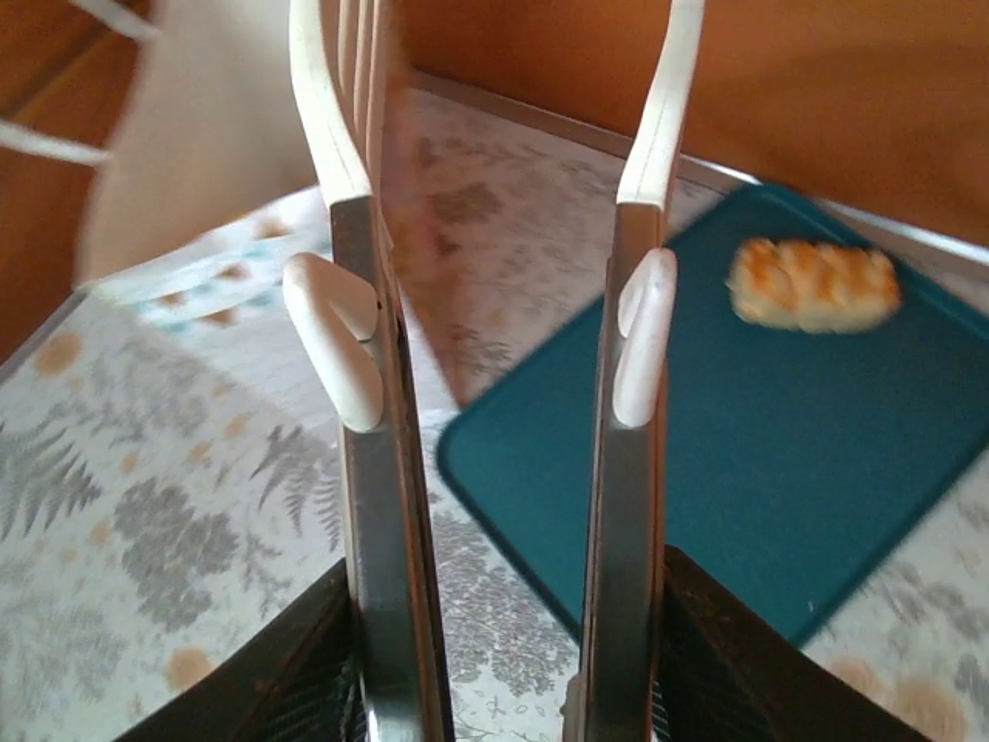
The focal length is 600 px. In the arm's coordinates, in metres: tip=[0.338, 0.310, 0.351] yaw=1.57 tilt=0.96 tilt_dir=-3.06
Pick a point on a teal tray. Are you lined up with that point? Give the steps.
Teal tray: at (815, 444)
Spot straight below the gripper: (575, 664)
Error right in the image: about 0.180 m
Error up in the image: about 0.137 m
Image right, in the arm's axes = (cos(yaw), sin(yaw)) = (cos(1.57), sin(1.57)) = (0.001, 1.000)
Image up, in the arm's axes = (-sin(yaw), cos(yaw)) = (-1.000, 0.001)
Move = error right * image right + error up * image up = 0.180 * (0.001, 1.000) + 0.137 * (-1.000, 0.001) = (-0.137, 0.180) m
New position = tip + move = (0.338, 0.310) + (-0.137, 0.180) = (0.201, 0.490) m
Length of the move = sqrt((-0.137)^2 + 0.180^2) = 0.226 m
Lined up (within 0.02 m)? 0.226 >= 0.02, so no
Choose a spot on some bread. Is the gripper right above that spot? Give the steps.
Bread: at (795, 285)
Spot straight below the gripper: (575, 664)
Error right in the image: about 0.178 m
Error up in the image: about 0.242 m
Image right, in the arm's axes = (cos(yaw), sin(yaw)) = (cos(1.57), sin(1.57)) = (0.001, 1.000)
Image up, in the arm's axes = (-sin(yaw), cos(yaw)) = (-1.000, 0.001)
Move = error right * image right + error up * image up = 0.178 * (0.001, 1.000) + 0.242 * (-1.000, 0.001) = (-0.242, 0.178) m
New position = tip + move = (0.338, 0.310) + (-0.242, 0.178) = (0.096, 0.488) m
Length of the move = sqrt((-0.242)^2 + 0.178^2) = 0.300 m
Lined up (within 0.02 m)? 0.300 >= 0.02, so no
